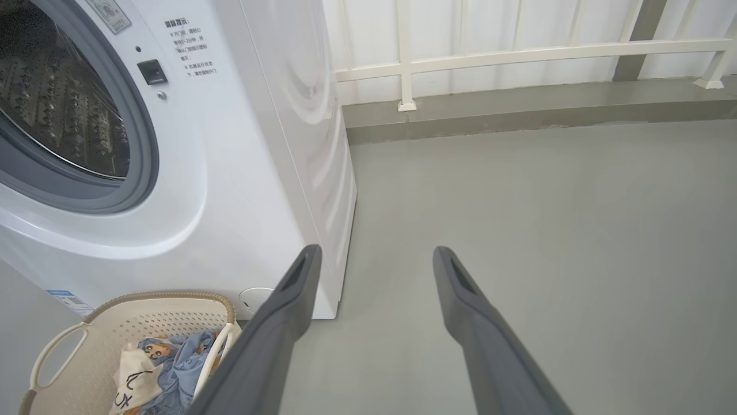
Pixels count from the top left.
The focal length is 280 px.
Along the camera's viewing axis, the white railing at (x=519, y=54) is 96cm out.
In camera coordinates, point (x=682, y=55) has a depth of 92cm.
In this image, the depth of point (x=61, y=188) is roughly 39cm.
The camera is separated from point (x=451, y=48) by 100cm.
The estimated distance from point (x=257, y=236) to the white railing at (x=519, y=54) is 104cm.
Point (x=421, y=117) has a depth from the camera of 103cm.
